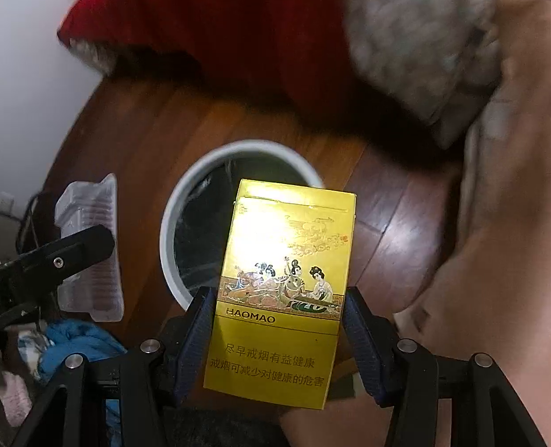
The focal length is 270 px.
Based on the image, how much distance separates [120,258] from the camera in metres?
0.781

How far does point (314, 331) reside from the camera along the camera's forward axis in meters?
0.105

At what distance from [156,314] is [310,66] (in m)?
0.708

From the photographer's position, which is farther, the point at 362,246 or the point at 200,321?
the point at 362,246

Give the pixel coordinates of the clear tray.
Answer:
(94, 291)

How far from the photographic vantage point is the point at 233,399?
54.7 centimetres

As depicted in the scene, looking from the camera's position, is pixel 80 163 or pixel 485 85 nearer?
pixel 485 85

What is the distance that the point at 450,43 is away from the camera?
0.241 metres

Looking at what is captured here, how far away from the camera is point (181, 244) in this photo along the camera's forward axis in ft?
1.309

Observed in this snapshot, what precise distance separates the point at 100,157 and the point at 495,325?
1280 mm

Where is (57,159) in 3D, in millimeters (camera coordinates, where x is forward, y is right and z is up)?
(1105, -1178, 344)

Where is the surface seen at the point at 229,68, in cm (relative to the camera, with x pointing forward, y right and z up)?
(61.2, -11.8, 39.4)

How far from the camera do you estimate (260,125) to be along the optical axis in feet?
2.326

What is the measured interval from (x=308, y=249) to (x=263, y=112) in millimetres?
687

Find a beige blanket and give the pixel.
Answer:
(545, 210)

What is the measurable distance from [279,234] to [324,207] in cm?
2.3

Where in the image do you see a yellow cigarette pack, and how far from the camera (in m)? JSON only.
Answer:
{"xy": [280, 289], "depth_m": 0.110}

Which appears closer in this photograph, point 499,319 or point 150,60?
point 499,319

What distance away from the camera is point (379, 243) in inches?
21.06

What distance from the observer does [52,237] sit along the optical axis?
980 millimetres
